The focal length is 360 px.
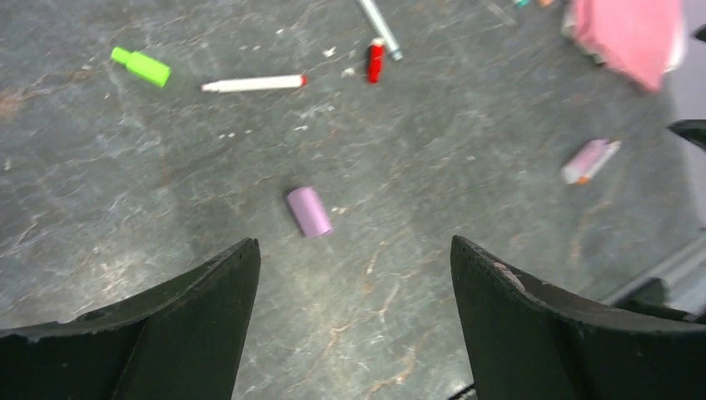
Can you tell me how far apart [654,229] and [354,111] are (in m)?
0.514

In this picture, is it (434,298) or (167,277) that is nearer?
(167,277)

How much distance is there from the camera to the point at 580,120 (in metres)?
0.479

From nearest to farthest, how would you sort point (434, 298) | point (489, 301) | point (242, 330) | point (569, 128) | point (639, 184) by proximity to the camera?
point (489, 301), point (242, 330), point (434, 298), point (569, 128), point (639, 184)

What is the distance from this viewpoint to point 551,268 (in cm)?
43.3

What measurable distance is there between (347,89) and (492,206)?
0.203 metres

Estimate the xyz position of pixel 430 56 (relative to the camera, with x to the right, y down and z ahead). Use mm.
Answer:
(75, -151, 375)

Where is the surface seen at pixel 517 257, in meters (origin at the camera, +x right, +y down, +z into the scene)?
(0.181, 0.064, 0.409)

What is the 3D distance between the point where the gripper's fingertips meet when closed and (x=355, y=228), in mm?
174

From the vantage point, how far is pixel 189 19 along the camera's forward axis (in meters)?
0.275

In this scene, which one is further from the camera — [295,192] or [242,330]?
[295,192]

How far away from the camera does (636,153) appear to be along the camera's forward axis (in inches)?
21.01

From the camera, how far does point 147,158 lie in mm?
256

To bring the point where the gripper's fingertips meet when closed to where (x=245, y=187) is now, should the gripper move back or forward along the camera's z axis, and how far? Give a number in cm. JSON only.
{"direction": "forward", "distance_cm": 13.5}

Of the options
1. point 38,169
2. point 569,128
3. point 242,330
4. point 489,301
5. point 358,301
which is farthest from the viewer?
point 569,128

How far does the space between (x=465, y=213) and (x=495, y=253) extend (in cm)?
6.0

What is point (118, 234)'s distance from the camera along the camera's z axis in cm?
24.5

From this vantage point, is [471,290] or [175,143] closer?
[471,290]

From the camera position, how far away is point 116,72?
0.251m

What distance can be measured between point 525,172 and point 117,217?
40.7cm

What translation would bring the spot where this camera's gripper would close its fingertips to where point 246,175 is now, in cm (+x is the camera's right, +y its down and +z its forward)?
(-8.7, -3.9, 13.6)

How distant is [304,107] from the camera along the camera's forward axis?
0.310 m

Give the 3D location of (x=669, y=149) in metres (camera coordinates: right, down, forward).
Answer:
(0.504, -0.083, 0.577)

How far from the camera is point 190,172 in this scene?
10.55 inches

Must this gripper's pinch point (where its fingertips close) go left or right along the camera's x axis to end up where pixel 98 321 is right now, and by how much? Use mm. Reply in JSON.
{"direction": "left", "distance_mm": 49}

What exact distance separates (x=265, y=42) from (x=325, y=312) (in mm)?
233

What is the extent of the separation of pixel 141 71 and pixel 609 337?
29.4 centimetres
